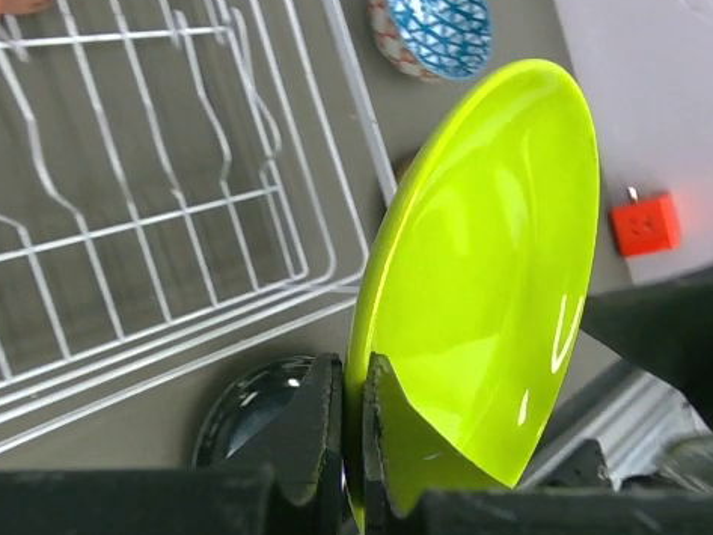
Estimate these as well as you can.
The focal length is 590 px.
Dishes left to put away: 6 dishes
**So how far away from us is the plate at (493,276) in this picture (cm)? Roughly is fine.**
22

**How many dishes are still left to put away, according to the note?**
6 dishes

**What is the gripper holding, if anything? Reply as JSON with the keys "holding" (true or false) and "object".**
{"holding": true, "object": "dish"}

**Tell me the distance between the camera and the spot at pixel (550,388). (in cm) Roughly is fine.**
23

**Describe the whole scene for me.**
A gripper holds a shiny dish by its edge above a grey surface. A white wire rack lies on the left, with a dark round dish near it and a small patterned bowl at the top. On the right there is a small red block-like object, a pale surface and some dark and metallic parts.

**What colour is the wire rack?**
The wire rack is white.

